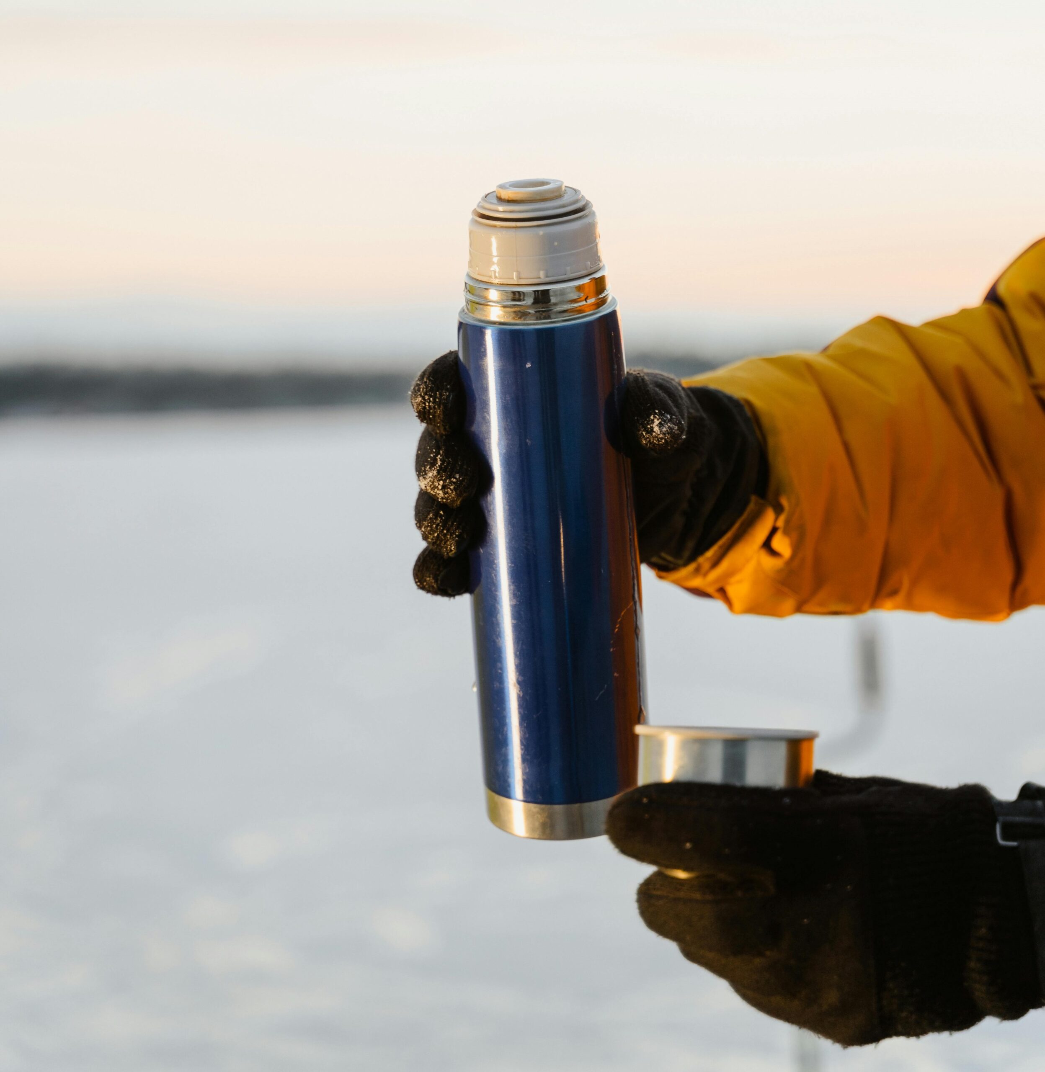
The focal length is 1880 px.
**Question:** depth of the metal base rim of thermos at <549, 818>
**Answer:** 0.776 meters

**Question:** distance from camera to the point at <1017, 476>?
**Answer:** 0.996 meters

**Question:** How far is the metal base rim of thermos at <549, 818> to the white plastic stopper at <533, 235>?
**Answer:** 0.239 meters

